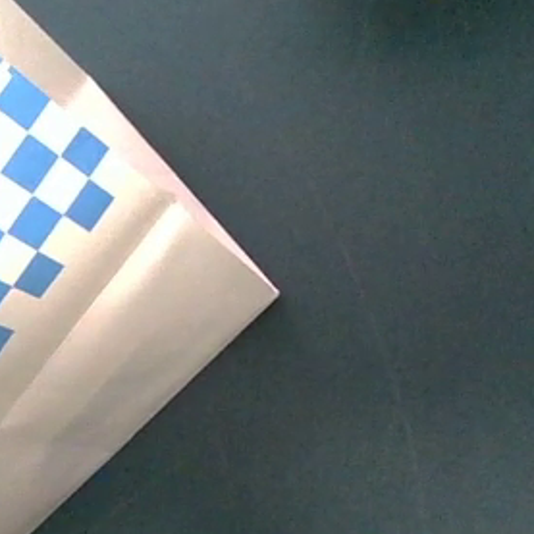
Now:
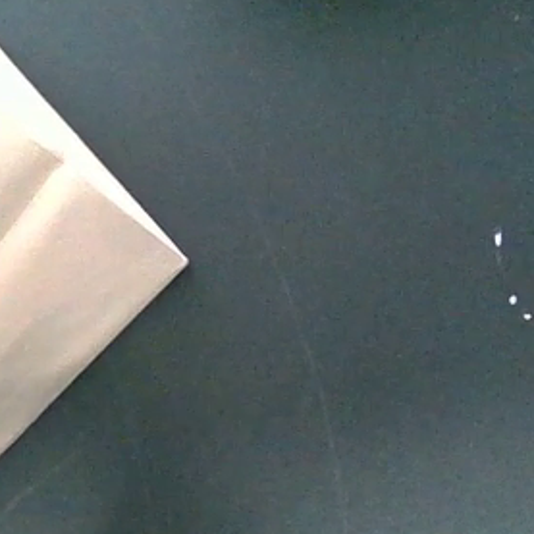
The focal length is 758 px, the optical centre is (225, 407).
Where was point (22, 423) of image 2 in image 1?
[118, 441]
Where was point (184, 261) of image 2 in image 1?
[275, 293]
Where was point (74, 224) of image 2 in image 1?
[180, 259]
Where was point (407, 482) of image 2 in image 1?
[489, 509]
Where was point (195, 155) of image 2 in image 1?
[287, 193]
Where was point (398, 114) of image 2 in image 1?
[484, 157]
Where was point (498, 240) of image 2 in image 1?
out of view
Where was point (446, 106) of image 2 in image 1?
[531, 150]
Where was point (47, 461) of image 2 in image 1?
[140, 478]
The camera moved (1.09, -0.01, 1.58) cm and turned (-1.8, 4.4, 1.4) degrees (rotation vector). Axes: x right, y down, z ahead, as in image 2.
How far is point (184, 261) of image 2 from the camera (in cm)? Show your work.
In image 1: (275, 293)
Lens distortion: small
With the camera's turn undone = (275, 293) rotated by (1.8, -4.4, -1.4) degrees = (214, 268)
Parallax in x = 214 - 184 = 30 px
Pixels from centre = 214 - 225 = -11 px
Depth = (focal length * move right - pixels from centre * move ahead) / parallax = (758 * 1.09 - (-11) * 1.58) / 30 = (826.22 - (-17.38)) / 30 = 843.6 / 30 = 28.1 cm
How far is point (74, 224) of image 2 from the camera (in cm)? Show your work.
In image 1: (180, 259)
Lens distortion: small
With the camera's turn undone = (180, 259) rotated by (1.8, -4.4, -1.4) degrees = (117, 235)
Parallax in x = 117 - 74 = 43 px
Pixels from centre = 117 - 225 = -108 px
Depth = (focal length * move right - pixels from centre * move ahead) / parallax = (758 * 1.09 - (-108) * 1.58) / 43 = (826.22 - (-170.64)) / 43 = 996.86 / 43 = 23.2 cm
